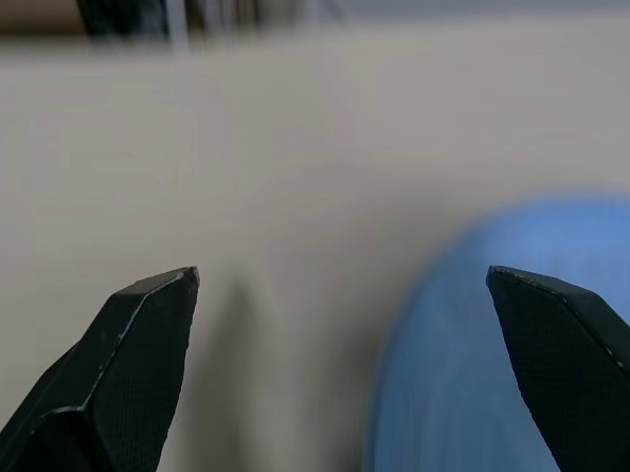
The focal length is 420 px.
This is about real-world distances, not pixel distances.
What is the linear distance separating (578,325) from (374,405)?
0.172ft

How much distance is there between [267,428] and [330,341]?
0.027m

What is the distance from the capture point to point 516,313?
8.9 cm

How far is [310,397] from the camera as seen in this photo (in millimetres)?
103

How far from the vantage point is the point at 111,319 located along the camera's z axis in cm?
6.8

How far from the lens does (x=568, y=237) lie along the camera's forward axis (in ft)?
0.458

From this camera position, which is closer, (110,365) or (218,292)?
(110,365)

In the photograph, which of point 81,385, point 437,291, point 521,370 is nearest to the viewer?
point 81,385

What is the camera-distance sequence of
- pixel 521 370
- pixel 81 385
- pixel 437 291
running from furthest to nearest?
pixel 437 291, pixel 521 370, pixel 81 385

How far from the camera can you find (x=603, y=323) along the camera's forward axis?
0.228 ft

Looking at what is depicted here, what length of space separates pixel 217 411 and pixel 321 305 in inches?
1.51

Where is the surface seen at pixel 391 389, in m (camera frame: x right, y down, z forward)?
(0.019, 0.038, 0.103)

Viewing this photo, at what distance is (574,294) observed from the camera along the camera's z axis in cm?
7.7

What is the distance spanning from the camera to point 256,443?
9.7cm

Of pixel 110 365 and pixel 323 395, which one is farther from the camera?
pixel 323 395

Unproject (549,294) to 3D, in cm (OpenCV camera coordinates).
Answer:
(4.4, 1.1, 7.9)

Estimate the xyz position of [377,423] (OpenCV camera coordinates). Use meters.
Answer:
(0.015, 0.045, 0.099)

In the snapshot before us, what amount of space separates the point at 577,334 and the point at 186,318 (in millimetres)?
75

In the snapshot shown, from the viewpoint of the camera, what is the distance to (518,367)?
0.087m

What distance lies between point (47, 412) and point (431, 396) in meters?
0.082

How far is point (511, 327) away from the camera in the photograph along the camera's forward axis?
0.298ft
